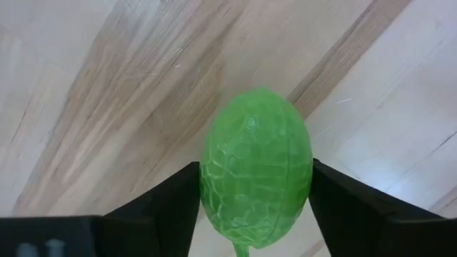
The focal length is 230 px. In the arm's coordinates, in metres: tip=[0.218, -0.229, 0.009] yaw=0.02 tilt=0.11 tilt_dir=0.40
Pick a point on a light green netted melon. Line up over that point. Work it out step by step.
Light green netted melon: pixel (255, 168)
Spot straight below the gripper: (252, 171)
Gap right in the picture ≈ -0.003 m
Gap up in the picture ≈ 0.014 m
Picture right, in the arm's axes = (cos(yaw), sin(yaw)) = (cos(0.02), sin(0.02)) = (1.000, 0.020)
Picture up, in the arm's axes = (-sin(yaw), cos(yaw)) = (-0.020, 1.000)
Move = gap right × picture right + gap up × picture up = -0.003 × (1.000, 0.020) + 0.014 × (-0.020, 1.000) = (-0.003, 0.014) m
New position = tip + move = (0.218, -0.229) + (-0.003, 0.014) = (0.215, -0.215) m
Length of the move = √((-0.003)² + 0.014²) = 0.014 m
Lined up already (within 0.02 m)? 0.014 < 0.02, so yes
